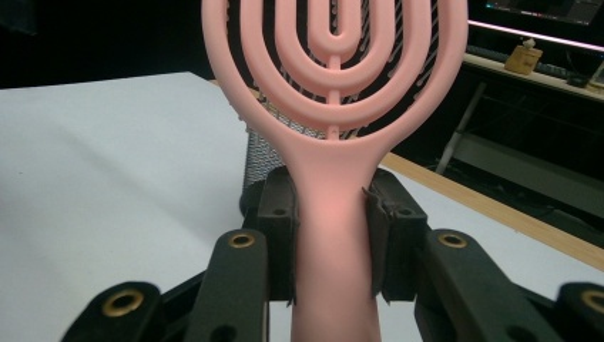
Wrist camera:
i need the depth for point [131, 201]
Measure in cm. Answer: Its depth is about 27.5 centimetres.
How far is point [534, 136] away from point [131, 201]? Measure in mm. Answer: Somewhere around 1667 millimetres.
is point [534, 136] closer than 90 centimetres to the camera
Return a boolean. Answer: False
